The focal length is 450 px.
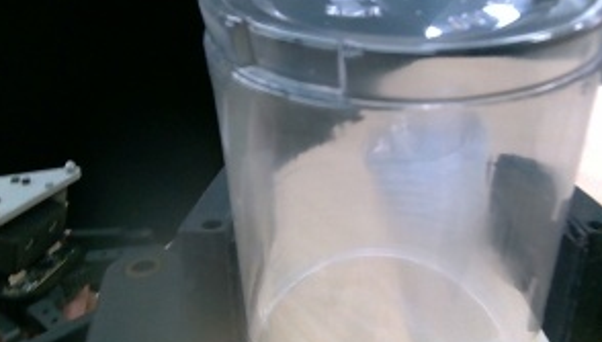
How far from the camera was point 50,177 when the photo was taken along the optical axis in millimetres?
295

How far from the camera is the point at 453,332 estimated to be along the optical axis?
7.1cm

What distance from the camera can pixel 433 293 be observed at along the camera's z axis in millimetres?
68

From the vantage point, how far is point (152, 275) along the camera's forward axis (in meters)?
0.069

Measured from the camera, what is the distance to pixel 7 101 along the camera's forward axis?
100.2 cm

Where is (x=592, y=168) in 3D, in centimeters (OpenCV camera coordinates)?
(25.2, -0.2, 36.1)

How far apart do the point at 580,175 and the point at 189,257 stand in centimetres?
38.5

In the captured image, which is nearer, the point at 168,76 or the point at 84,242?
the point at 84,242

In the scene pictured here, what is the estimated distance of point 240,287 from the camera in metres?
0.080

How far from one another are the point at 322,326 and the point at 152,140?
115.0 cm

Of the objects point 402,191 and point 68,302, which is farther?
point 68,302

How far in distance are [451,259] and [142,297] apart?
0.045 metres

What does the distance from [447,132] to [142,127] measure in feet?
3.809

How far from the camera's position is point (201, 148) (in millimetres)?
1228

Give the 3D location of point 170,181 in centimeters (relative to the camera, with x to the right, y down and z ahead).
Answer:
(-33.5, 2.5, 119.2)

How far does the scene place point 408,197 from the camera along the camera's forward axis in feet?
0.203

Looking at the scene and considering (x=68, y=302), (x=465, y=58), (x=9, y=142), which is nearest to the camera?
(x=465, y=58)
